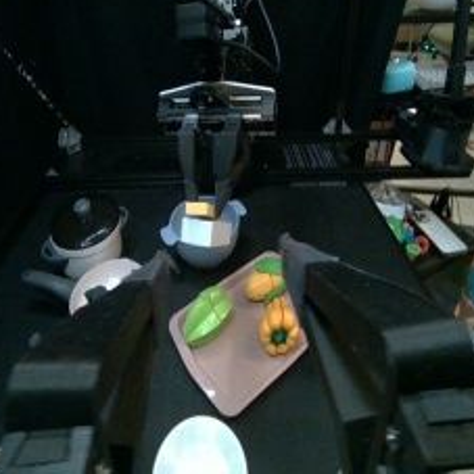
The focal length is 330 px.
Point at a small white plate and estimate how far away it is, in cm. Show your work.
Location: (199, 445)
Edges: (161, 444), (241, 444)
Apparent size = 241 - 161 = 80 px
True size ≈ 8.7 cm
Depth = focal length × true size / apparent size = 330 × 8.7 / 80 = 35.9 cm
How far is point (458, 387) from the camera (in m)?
0.07
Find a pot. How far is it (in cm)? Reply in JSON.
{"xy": [86, 232], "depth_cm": 52.6}
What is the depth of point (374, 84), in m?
0.80
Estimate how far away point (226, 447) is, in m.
0.35
